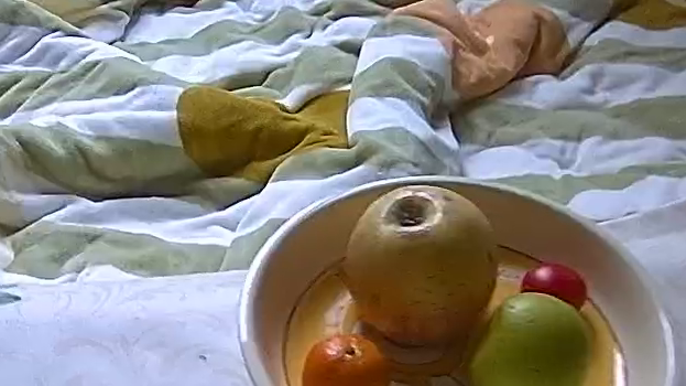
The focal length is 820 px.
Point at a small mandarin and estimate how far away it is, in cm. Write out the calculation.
Location: (346, 377)
Edges: (300, 381), (391, 381)
Size in the image = 391 - 300 = 91 px
Physical size ≈ 3.8 cm
Depth = focal length · physical size / size in the image = 820 · 3.8 / 91 = 34.2 cm
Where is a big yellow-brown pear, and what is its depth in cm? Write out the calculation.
Location: (420, 267)
Edges: (395, 343), (446, 190)
Size in the image = √((446 - 395)² + (343 - 190)²) = 161 px
Physical size ≈ 7.1 cm
Depth = focal length · physical size / size in the image = 820 · 7.1 / 161 = 36.2 cm
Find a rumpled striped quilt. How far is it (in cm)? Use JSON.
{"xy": [14, 106], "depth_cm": 85.6}
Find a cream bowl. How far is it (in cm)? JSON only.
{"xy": [655, 360], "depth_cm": 33.0}
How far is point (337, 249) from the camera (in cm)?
41.0
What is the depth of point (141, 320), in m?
0.400
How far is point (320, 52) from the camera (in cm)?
93.3
